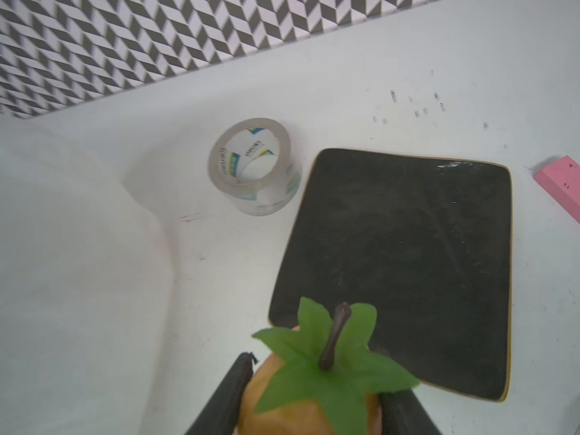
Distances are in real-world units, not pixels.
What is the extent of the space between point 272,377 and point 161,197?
341 millimetres

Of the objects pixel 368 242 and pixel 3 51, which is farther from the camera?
pixel 3 51

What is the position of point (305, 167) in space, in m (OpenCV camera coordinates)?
(0.021, -0.059, 0.309)

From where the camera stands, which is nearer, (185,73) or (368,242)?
(368,242)

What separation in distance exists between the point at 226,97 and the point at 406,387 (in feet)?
1.43

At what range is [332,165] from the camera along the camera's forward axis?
11.42 inches

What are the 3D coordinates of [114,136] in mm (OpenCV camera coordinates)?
(-317, -137, 443)

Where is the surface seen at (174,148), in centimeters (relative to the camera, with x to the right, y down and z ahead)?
(-18.3, -10.2, 39.1)

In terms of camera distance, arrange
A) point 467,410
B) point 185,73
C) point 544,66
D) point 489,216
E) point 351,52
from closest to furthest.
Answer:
point 467,410
point 489,216
point 544,66
point 351,52
point 185,73

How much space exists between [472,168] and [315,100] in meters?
0.21

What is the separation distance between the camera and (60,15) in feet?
1.28

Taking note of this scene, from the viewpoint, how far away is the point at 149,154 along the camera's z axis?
0.40m

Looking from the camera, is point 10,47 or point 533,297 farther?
point 10,47

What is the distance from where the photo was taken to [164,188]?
14.12 inches

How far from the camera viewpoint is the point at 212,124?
0.39m

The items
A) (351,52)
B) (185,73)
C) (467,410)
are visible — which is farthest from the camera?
(185,73)

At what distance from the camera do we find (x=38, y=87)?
483mm

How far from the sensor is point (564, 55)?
28.2cm

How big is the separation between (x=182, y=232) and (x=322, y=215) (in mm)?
184

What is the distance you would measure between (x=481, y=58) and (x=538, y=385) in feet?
1.12

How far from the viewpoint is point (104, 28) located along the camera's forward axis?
409mm

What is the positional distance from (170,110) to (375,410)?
490 millimetres

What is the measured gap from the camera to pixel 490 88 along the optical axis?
289 mm
